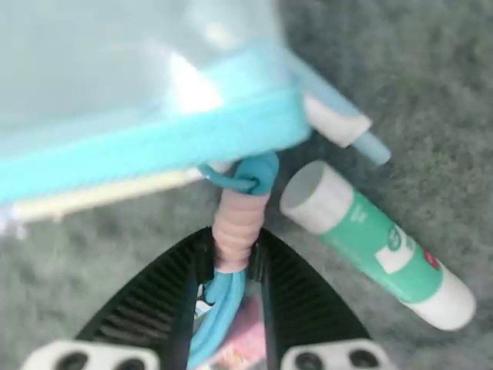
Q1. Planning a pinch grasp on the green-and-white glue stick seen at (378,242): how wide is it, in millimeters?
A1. 19 millimeters, roughly.

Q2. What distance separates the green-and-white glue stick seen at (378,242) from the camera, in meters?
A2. Somewhere near 0.107 meters.

